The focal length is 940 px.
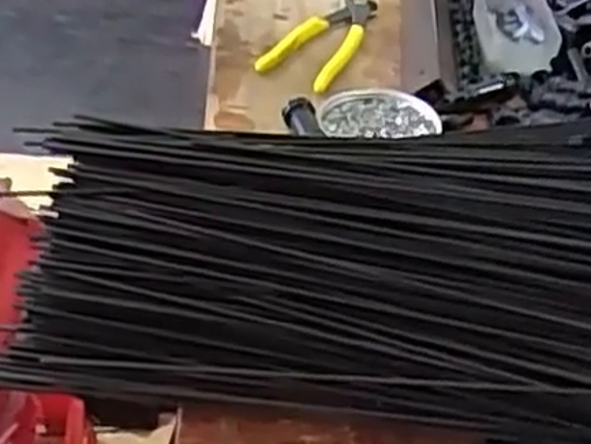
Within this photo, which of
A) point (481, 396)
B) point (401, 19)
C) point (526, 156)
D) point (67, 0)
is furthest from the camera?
point (67, 0)

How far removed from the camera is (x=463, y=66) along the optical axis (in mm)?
773

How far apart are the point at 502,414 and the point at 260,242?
143 millimetres

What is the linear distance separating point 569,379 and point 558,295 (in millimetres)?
41

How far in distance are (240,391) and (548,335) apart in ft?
0.499

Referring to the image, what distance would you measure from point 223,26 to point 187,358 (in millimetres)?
412

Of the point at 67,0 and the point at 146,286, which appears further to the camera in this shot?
the point at 67,0

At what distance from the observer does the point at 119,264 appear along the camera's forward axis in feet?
1.538

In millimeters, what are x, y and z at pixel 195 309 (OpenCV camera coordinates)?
(-48, 42, 464)

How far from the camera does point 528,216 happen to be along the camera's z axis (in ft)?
1.548

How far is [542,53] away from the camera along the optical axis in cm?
75.7

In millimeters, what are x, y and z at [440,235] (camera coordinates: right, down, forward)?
(73, 7, 470)

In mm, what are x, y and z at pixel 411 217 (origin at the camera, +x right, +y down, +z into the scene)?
(59, -2, 473)

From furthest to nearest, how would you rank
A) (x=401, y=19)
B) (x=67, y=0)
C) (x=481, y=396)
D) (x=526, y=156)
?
(x=67, y=0) > (x=401, y=19) > (x=526, y=156) > (x=481, y=396)

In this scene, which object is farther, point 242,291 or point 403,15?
point 403,15

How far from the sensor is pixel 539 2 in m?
0.829

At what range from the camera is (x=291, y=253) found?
47.1cm

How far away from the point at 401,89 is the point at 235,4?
19.0cm

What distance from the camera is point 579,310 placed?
0.452 meters

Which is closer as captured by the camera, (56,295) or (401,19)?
(56,295)

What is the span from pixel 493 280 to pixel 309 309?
92 millimetres

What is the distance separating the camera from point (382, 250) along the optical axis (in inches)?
18.50

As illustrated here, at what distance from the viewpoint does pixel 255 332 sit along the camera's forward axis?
462mm
